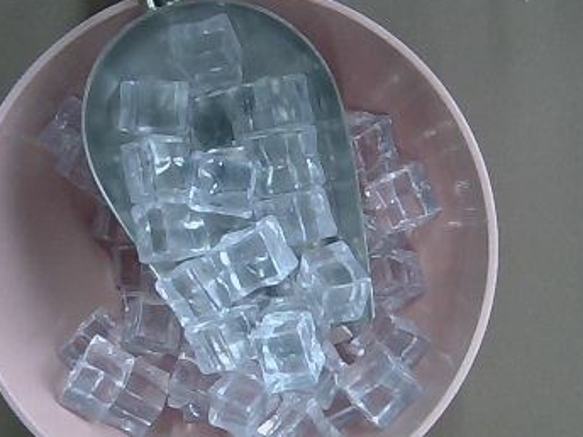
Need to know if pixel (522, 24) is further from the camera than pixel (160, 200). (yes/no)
yes
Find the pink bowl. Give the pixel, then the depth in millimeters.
(36, 261), 331 mm
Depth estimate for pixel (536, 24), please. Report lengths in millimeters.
397 mm
